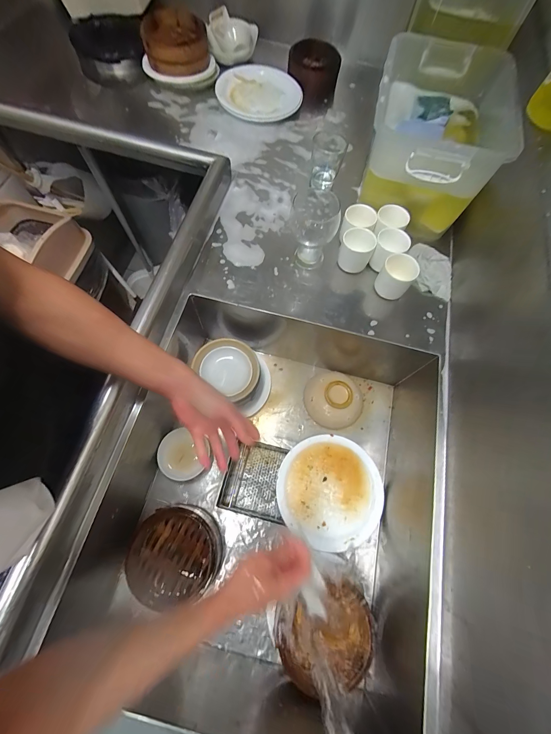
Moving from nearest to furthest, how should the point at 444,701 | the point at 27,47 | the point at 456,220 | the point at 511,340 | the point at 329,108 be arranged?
the point at 444,701 < the point at 511,340 < the point at 456,220 < the point at 329,108 < the point at 27,47

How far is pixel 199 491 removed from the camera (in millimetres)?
633

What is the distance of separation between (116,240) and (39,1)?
681 mm

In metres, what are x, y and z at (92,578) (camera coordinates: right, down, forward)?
(-0.320, 0.371, 0.512)

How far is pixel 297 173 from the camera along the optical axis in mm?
736

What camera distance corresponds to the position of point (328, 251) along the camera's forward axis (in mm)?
610

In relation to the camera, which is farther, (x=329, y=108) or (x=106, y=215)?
(x=106, y=215)

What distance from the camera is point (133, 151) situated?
2.282ft

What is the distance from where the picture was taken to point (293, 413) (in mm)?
711

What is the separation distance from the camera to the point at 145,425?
2.094 ft

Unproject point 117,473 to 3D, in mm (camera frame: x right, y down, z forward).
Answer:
(-321, 217, 595)

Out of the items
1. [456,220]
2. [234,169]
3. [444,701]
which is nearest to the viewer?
[444,701]

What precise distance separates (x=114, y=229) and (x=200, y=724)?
4.448 ft

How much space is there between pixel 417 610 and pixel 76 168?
4.773 feet

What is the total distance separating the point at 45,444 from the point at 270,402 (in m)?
0.476

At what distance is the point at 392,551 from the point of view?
593 millimetres

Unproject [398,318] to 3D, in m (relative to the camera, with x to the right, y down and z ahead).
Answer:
(0.256, -0.100, 0.608)

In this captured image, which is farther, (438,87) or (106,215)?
(106,215)

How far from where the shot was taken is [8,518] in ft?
0.736

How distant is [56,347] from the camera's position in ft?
1.140

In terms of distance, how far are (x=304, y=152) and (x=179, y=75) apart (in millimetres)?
413

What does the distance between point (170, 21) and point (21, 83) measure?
68.7cm

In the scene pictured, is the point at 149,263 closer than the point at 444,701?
No
